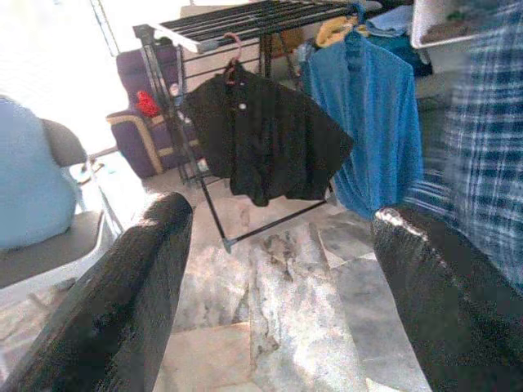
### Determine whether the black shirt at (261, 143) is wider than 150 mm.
Yes

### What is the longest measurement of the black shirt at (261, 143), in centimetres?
44.2 cm

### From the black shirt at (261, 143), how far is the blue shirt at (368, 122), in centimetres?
32.5 cm

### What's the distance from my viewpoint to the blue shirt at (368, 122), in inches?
37.4 in

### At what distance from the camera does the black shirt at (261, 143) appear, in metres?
0.866 m

